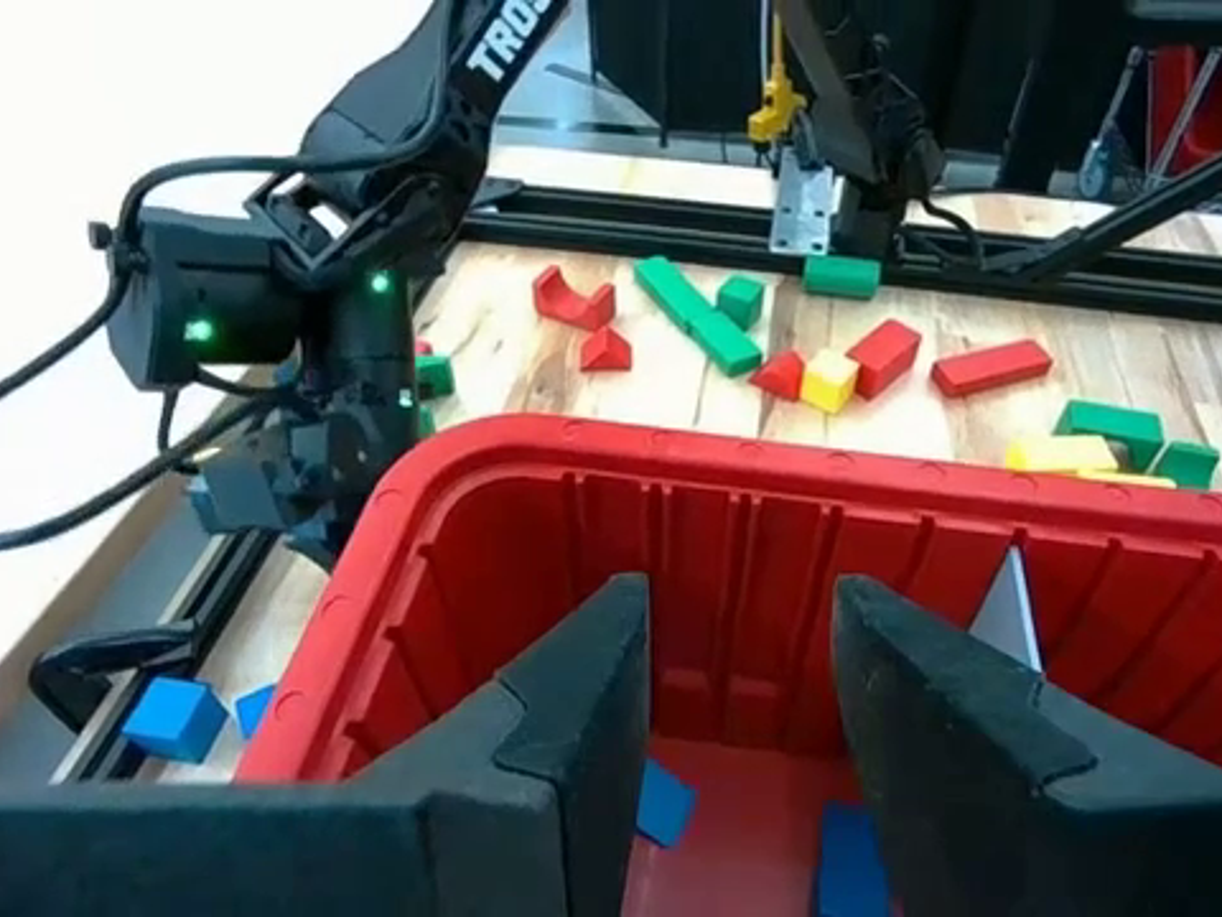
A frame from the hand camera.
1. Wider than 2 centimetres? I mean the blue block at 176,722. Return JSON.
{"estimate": true}
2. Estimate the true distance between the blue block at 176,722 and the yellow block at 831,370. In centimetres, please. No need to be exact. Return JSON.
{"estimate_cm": 45}
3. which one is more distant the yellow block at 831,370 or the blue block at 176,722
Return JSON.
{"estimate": "yellow block"}
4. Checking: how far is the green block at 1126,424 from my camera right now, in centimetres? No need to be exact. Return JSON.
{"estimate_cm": 56}
